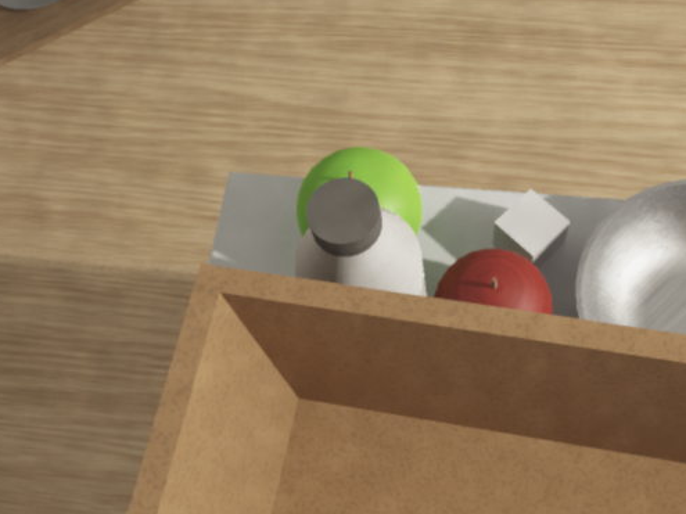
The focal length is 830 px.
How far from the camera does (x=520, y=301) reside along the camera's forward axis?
0.42 m

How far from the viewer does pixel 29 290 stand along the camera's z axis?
1.24m

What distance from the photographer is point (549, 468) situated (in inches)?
17.33

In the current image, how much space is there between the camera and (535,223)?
47.1cm

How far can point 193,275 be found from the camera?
1.21 m

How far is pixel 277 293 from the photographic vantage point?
32.1 centimetres

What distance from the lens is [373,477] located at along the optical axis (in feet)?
1.48

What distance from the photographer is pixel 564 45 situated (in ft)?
4.22
